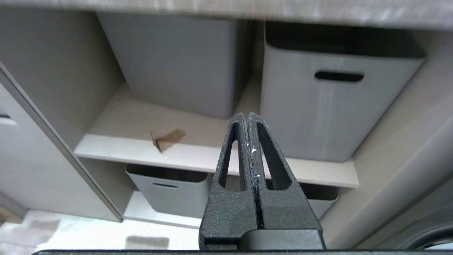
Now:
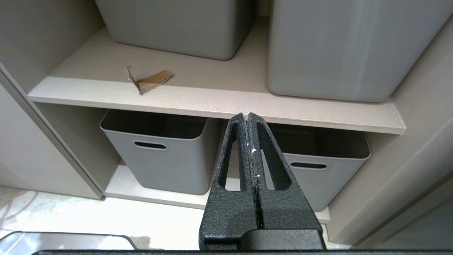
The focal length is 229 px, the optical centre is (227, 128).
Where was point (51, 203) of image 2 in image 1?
[77, 224]
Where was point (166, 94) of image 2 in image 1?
[179, 152]
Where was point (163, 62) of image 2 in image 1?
[175, 120]
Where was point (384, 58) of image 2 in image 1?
[340, 138]
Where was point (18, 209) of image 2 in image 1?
[49, 228]
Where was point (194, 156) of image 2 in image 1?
[199, 193]
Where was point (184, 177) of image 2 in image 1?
[190, 206]
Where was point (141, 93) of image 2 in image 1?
[160, 151]
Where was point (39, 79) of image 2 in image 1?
[81, 138]
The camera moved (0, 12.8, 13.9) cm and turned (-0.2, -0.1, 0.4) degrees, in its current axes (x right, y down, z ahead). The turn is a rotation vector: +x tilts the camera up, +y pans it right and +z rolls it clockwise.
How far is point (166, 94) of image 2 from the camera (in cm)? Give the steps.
Match in image 1: (179, 152)
Lens distortion: small
Corrected for the turn = (179, 152) rotated by (0.2, 0.1, -0.4) degrees = (180, 152)
Shift in y = 152 - 94 = 58 px
Pixels from centre = 152 - 128 = 24 px
Depth = (focal length * move down - pixels from centre * move ahead) / shift = (229 * 12.8 - 24 * 13.9) / 58 = (2931.2 - 333.6) / 58 = 2597.6 / 58 = 44.8 cm
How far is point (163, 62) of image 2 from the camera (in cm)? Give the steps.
Match in image 1: (175, 120)
Lens distortion: small
Corrected for the turn = (175, 120) rotated by (0.2, 0.1, -0.4) degrees = (175, 120)
Shift in y = 120 - 62 = 58 px
Pixels from centre = 120 - 128 = -8 px
Depth = (focal length * move down - pixels from centre * move ahead) / shift = (229 * 12.8 - (-8) * 13.9) / 58 = (2931.2 - (-111.2)) / 58 = 3042.4 / 58 = 52.5 cm
